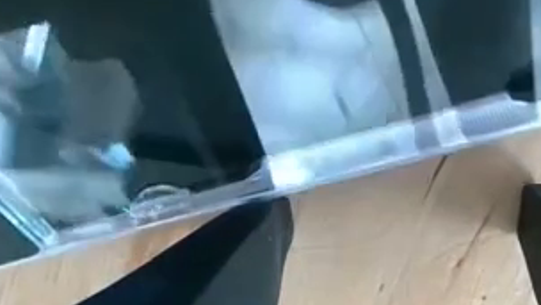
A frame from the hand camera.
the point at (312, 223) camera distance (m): 0.109
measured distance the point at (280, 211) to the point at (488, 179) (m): 0.038
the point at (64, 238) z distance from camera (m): 0.112
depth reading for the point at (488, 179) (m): 0.100
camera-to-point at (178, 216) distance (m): 0.109
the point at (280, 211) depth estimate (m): 0.101
